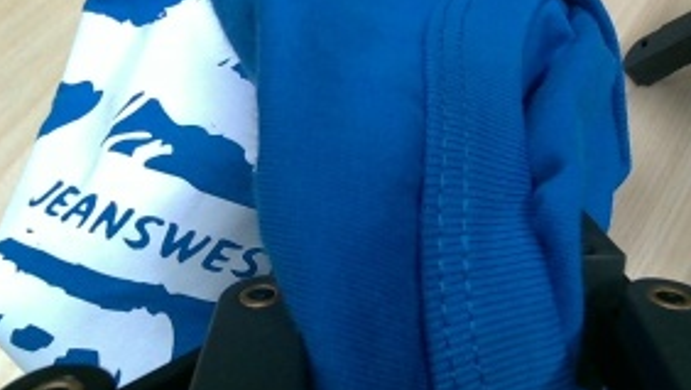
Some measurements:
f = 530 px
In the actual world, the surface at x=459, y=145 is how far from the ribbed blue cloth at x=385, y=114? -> The surface at x=459, y=145 and the ribbed blue cloth at x=385, y=114 are 11 mm apart.
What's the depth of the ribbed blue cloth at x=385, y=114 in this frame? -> Along the camera's viewing axis, the ribbed blue cloth at x=385, y=114 is 73 mm out.
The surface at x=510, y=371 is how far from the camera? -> As far as I can tell, the surface at x=510, y=371 is 64 mm from the camera.
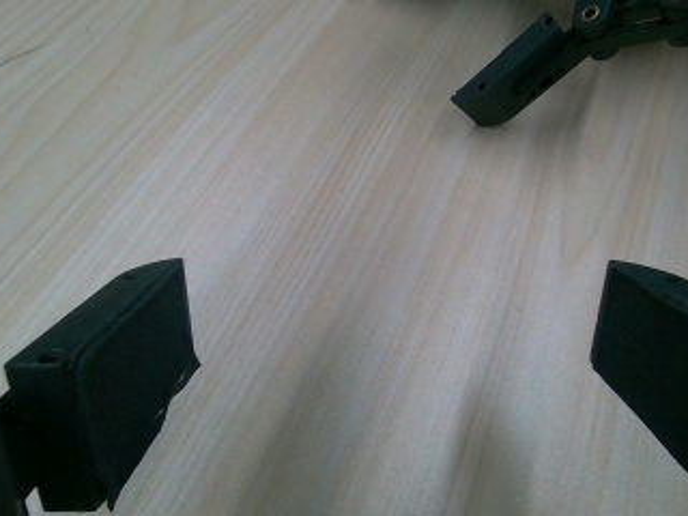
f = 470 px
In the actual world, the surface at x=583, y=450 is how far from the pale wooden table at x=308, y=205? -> The surface at x=583, y=450 and the pale wooden table at x=308, y=205 are 110 mm apart.
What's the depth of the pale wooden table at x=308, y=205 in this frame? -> Along the camera's viewing axis, the pale wooden table at x=308, y=205 is 161 mm out.
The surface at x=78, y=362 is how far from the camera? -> As far as I can tell, the surface at x=78, y=362 is 62 mm from the camera.
